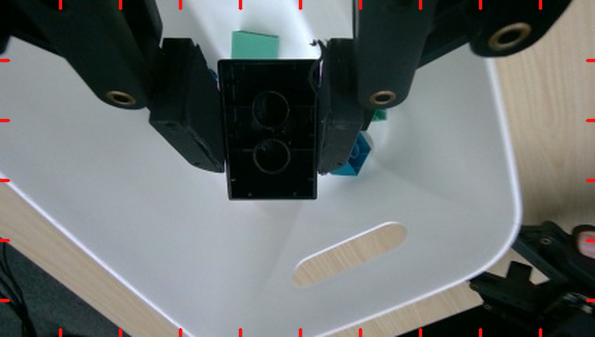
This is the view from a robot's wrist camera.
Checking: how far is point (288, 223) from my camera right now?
around 26.6 cm
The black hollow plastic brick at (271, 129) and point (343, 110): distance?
around 3.3 cm
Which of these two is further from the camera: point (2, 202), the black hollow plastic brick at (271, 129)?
point (2, 202)
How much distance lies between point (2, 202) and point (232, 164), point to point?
around 32.8 cm
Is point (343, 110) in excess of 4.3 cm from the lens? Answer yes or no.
yes
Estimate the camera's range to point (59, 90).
around 16.1 cm
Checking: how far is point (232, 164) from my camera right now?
around 10.8 cm
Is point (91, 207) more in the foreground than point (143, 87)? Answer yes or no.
no
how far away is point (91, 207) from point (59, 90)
around 6.7 cm
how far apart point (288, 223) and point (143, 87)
around 21.3 cm
